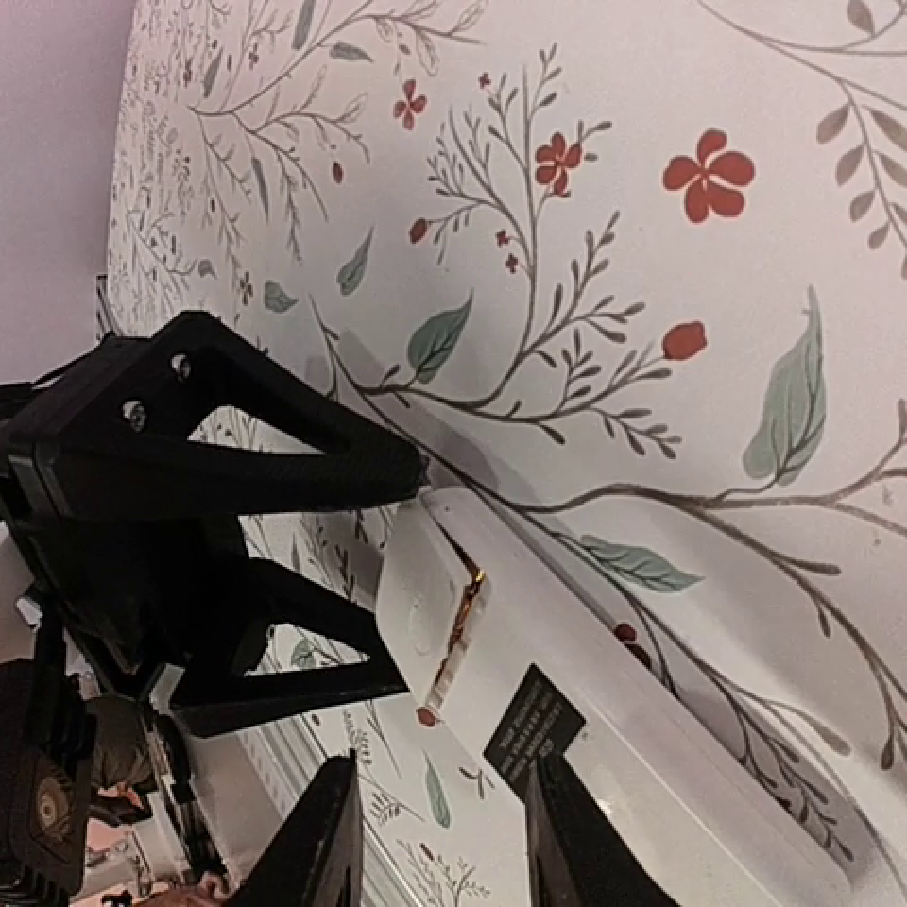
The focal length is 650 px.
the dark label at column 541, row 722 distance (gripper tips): 0.04 m
